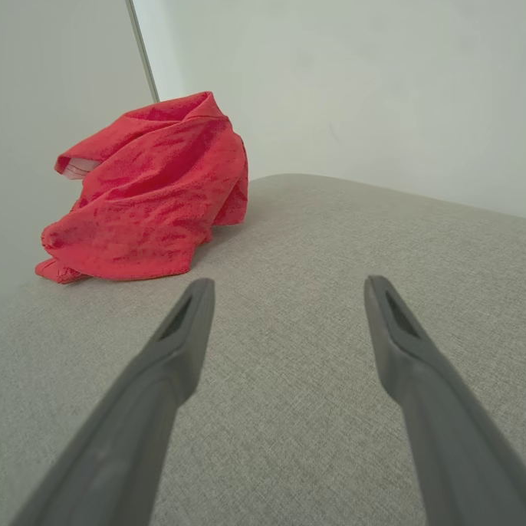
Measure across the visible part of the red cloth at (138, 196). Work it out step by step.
Physical size ~ 16.0 cm
Edges: (126, 113), (150, 278)
Size in pixels = sqrt((150 - 126)**2 + (278 - 113)**2) = 167 px
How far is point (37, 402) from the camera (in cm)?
24.6
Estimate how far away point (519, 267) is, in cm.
28.2
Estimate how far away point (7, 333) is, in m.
0.322
